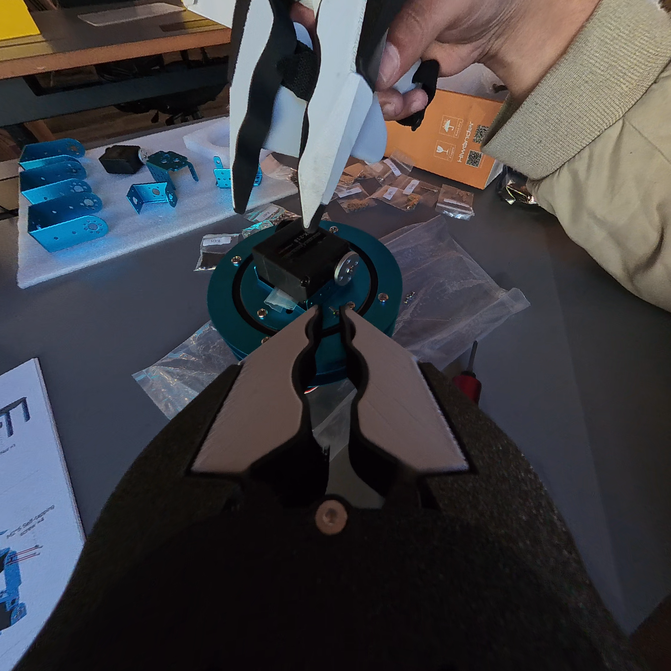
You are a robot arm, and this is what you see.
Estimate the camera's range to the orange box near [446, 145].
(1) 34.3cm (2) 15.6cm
(1) 34.3cm
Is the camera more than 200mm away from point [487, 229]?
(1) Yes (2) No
(1) Yes
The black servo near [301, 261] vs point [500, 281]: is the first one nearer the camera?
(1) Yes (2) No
(1) Yes
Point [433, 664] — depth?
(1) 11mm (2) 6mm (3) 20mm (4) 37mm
(4) 37mm
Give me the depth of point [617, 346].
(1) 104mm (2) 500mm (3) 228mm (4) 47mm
(3) 228mm
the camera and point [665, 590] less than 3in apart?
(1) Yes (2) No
(2) No
